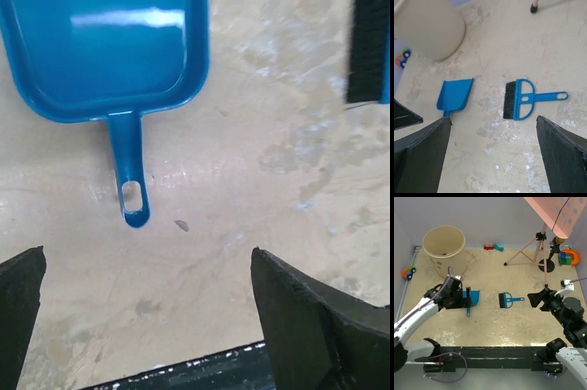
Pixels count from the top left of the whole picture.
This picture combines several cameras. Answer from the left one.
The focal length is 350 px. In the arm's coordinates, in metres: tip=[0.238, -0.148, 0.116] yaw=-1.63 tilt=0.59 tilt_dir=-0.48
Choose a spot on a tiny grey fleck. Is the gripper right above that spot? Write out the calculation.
Tiny grey fleck: at (181, 225)
Spot straight below the gripper: (112, 186)
Offset right in the image: about 0.053 m
Offset up in the image: about -0.036 m
Image right, in the arm's axes = (cos(yaw), sin(yaw)) = (cos(-1.63), sin(-1.63)) = (-0.059, -0.998)
Image up, in the arm's axes = (-sin(yaw), cos(yaw)) = (0.998, -0.059)
Move = offset right * image right + offset up * image up = 0.053 * (-0.059, -0.998) + (-0.036) * (0.998, -0.059) = (-0.039, -0.051) m
New position = tip + move = (0.238, -0.148) + (-0.039, -0.051) = (0.199, -0.199) m
Length of the move = sqrt((-0.039)^2 + (-0.051)^2) = 0.064 m
Lined up (within 0.02 m)? 0.064 >= 0.02, so no
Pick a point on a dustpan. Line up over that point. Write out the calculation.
Dustpan: at (101, 57)
Spot straight below the gripper: (112, 186)
Offset right in the image: about -0.006 m
Offset up in the image: about 0.085 m
Image right, in the arm's axes = (cos(yaw), sin(yaw)) = (cos(-1.63), sin(-1.63)) = (-0.059, -0.998)
Image up, in the arm's axes = (-sin(yaw), cos(yaw)) = (0.998, -0.059)
Move = offset right * image right + offset up * image up = -0.006 * (-0.059, -0.998) + 0.085 * (0.998, -0.059) = (0.085, 0.001) m
New position = tip + move = (0.238, -0.148) + (0.085, 0.001) = (0.323, -0.147) m
Length of the move = sqrt(0.085^2 + 0.001^2) = 0.085 m
Lined up before the move (within 0.02 m)? 0.085 >= 0.02, so no
